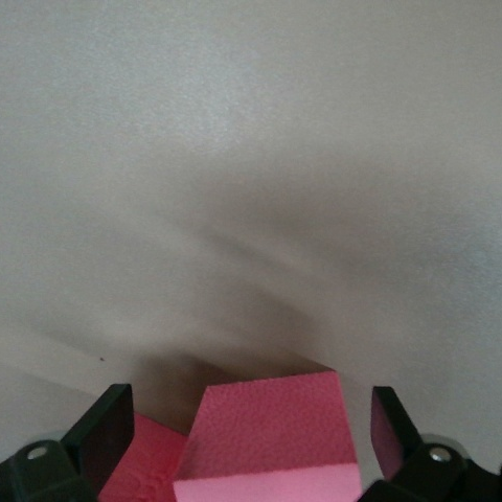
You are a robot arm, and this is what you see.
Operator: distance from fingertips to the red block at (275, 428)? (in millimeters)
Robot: 19 mm in a straight line.
